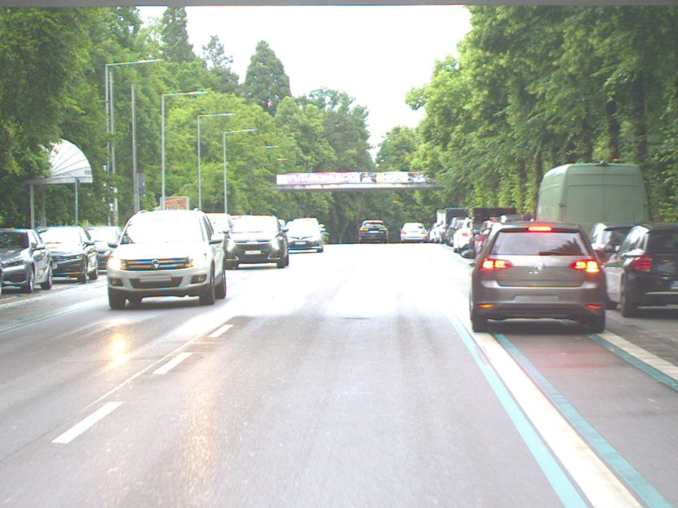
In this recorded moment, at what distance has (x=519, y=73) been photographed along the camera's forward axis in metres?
69.6

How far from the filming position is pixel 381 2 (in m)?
31.8

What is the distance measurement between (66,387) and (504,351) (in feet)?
21.1

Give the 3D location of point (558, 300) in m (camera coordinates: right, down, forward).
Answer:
(2.78, 0.59, 26.40)

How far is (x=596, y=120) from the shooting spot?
7005cm

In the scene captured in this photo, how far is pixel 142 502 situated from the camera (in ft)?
36.3

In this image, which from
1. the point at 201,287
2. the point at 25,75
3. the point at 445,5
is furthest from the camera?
the point at 25,75

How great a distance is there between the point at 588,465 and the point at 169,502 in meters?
3.01

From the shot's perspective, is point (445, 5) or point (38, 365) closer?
point (38, 365)

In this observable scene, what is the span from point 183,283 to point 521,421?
20.7 metres

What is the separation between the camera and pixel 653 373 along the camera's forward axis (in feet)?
65.5

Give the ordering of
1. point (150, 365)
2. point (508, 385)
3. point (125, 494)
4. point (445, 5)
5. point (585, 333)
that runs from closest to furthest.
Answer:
point (125, 494), point (508, 385), point (150, 365), point (585, 333), point (445, 5)

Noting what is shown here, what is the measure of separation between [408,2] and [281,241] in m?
33.1

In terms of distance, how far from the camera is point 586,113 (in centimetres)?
6906

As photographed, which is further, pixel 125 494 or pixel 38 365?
pixel 38 365

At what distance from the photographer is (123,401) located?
17061 millimetres

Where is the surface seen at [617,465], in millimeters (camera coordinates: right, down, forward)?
(1729, 1306, 12963)

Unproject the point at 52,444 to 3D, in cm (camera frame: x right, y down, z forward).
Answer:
(-189, 125, 1381)

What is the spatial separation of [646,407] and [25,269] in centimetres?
3130

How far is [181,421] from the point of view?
15.5 m

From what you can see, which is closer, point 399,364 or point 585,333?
point 399,364

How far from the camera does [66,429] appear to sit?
1478 centimetres

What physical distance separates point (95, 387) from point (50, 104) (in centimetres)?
3317
